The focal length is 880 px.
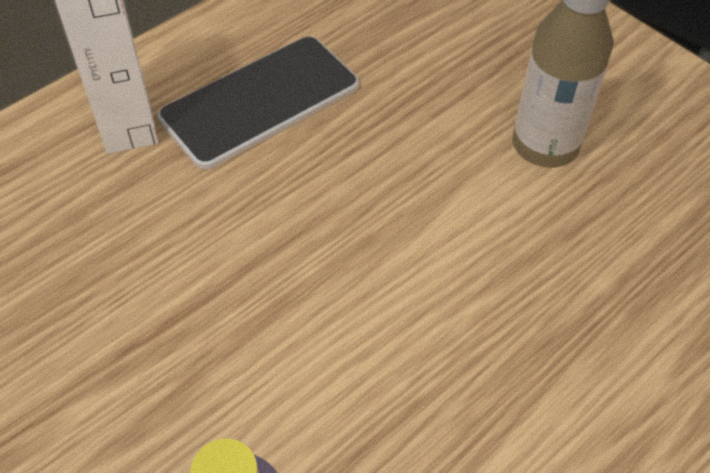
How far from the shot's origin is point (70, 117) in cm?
71.1

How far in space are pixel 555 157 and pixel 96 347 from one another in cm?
36.2

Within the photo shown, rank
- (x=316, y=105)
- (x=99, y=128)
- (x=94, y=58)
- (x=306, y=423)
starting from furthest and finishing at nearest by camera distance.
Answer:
(x=316, y=105), (x=99, y=128), (x=94, y=58), (x=306, y=423)

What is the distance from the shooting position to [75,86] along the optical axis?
732 mm

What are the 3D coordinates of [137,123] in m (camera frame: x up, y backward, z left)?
(0.086, -0.672, 0.165)

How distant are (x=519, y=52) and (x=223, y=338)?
14.24 inches

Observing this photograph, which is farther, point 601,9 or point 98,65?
point 98,65

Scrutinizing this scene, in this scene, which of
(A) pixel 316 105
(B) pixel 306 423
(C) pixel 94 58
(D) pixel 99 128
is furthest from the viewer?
(A) pixel 316 105

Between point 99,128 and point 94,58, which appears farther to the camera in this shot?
point 99,128

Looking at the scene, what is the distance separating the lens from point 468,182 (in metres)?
0.674

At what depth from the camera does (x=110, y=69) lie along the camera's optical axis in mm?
623

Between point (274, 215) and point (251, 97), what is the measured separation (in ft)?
0.378

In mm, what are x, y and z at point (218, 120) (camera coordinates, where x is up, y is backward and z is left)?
(92, -699, 108)

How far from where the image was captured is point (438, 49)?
2.492 ft

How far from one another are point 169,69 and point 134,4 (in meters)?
1.358

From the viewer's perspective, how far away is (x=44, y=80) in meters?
1.858

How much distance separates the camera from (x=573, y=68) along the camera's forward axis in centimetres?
59.9

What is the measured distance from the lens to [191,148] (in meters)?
0.681

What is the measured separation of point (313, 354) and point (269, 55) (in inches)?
11.08

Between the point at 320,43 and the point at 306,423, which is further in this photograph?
the point at 320,43

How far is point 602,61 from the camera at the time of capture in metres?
0.601

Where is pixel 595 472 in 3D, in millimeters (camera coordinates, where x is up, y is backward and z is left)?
(-145, -541, -147)

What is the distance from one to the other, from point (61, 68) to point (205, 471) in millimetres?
1650
